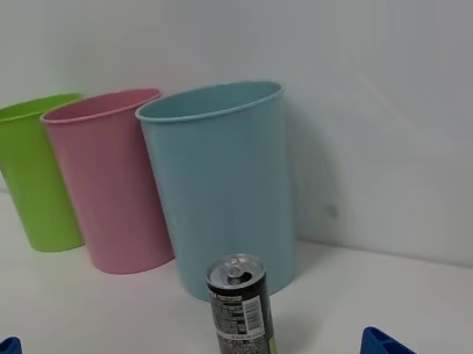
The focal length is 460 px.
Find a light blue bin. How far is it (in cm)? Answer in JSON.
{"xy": [220, 171], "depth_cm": 45.2}
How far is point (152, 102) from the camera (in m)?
0.537
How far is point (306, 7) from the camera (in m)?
0.490
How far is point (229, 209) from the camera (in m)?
0.472
